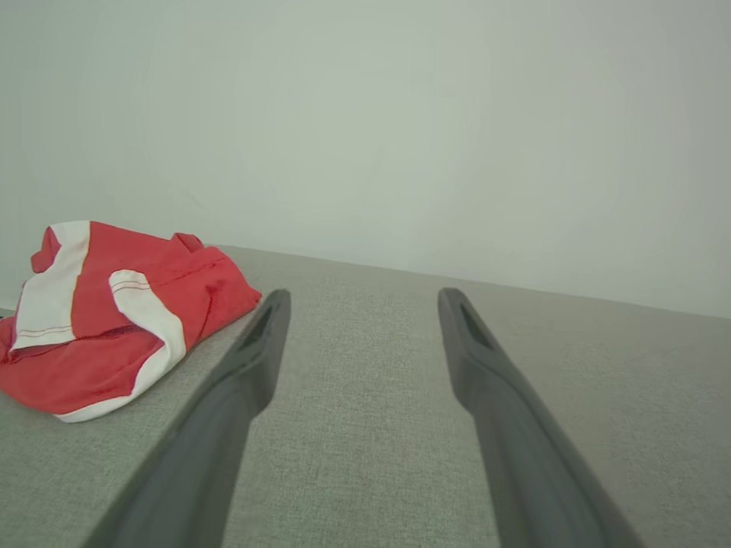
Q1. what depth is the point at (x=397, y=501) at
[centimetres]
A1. I'd say 20.7 centimetres.

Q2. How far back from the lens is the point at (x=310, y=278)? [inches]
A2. Maybe 17.4 inches.

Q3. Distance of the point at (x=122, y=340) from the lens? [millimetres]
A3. Maybe 279 millimetres.

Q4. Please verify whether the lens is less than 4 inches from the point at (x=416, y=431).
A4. No.

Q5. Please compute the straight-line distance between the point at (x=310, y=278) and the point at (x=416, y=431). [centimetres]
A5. Roughly 24.1 centimetres in a straight line.

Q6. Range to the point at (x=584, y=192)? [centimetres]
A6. Its depth is about 61.8 centimetres.

